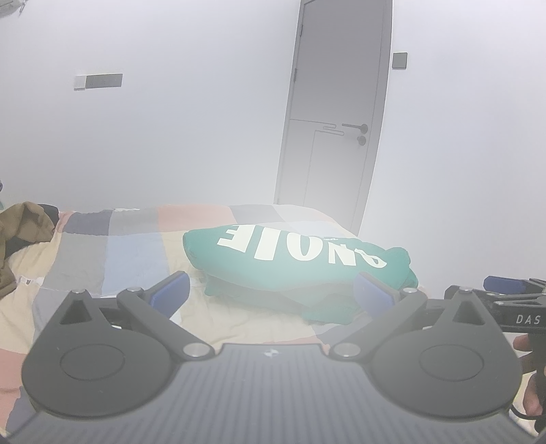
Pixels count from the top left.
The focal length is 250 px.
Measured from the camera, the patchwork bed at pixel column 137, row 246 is 65.2 cm away.
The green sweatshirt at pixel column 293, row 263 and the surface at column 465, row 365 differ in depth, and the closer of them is the surface at column 465, row 365.
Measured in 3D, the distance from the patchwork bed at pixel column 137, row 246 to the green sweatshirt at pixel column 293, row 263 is 46.6 cm.
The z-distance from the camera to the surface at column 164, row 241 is 70.4 cm.
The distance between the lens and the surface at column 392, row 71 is 101.3 cm.
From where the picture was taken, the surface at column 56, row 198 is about 125.4 cm away.
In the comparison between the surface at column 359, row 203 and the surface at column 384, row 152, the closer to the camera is the surface at column 384, row 152.
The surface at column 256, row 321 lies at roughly 47.5 cm from the camera.
